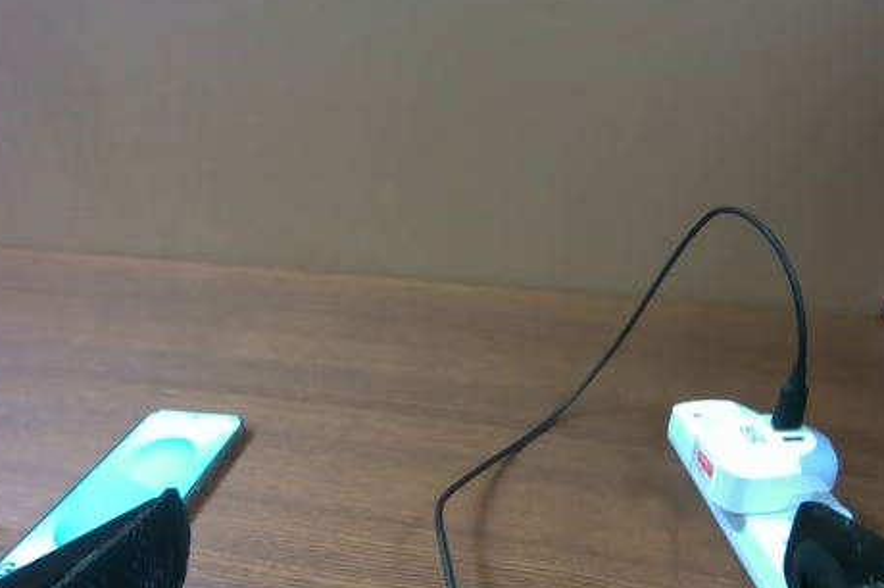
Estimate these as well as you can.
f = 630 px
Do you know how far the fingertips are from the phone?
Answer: 34.6 centimeters
